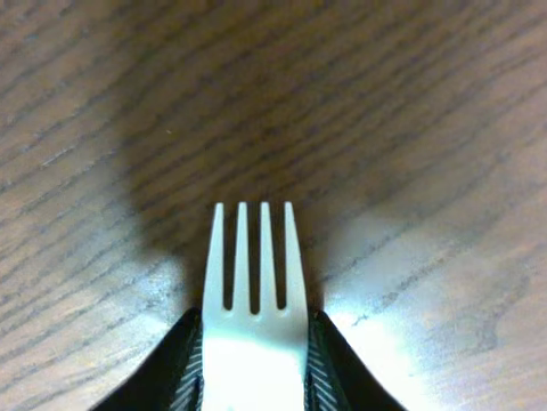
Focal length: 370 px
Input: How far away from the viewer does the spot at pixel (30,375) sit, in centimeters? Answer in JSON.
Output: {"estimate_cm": 10}
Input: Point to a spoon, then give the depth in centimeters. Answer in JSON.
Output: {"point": null, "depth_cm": null}
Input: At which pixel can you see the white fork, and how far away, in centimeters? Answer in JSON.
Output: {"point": [255, 354], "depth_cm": 9}
